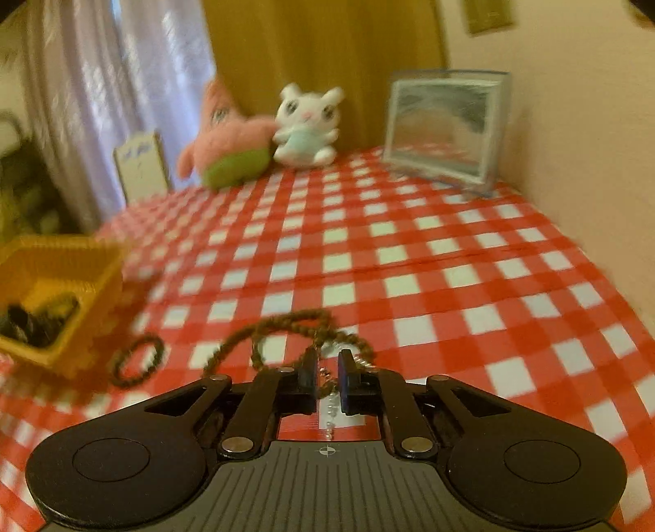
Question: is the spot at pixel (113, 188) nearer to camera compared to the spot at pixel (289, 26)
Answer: no

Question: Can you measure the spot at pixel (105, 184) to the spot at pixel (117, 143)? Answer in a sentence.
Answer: The straight-line distance between the spot at pixel (105, 184) and the spot at pixel (117, 143) is 305 mm.

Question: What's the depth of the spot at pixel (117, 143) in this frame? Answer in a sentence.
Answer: The z-distance from the camera to the spot at pixel (117, 143) is 1333 mm.

